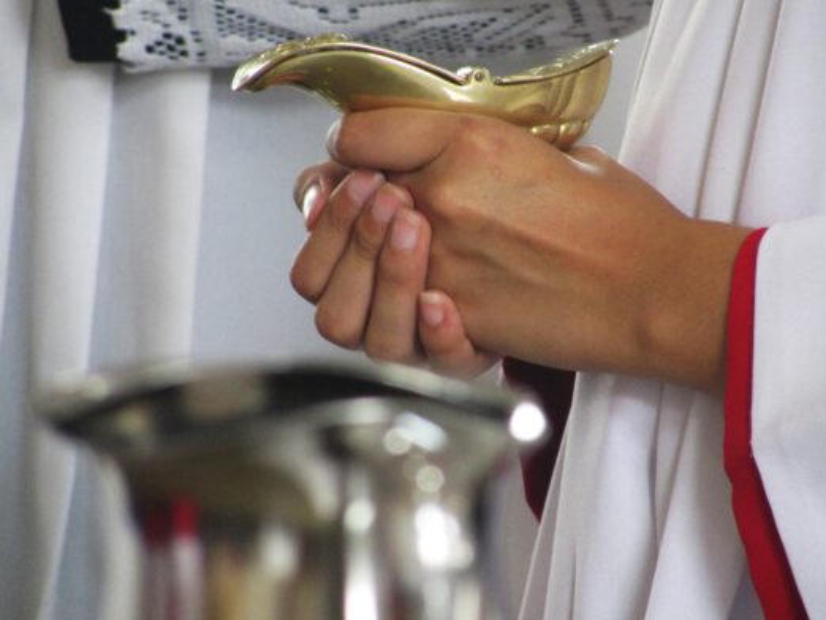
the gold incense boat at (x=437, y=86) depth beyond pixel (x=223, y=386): 0.324 m
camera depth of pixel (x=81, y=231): 1.210 m
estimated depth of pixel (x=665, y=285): 0.793 m
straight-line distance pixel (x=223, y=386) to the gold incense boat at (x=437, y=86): 0.342 m
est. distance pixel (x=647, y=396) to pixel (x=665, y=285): 0.064 m
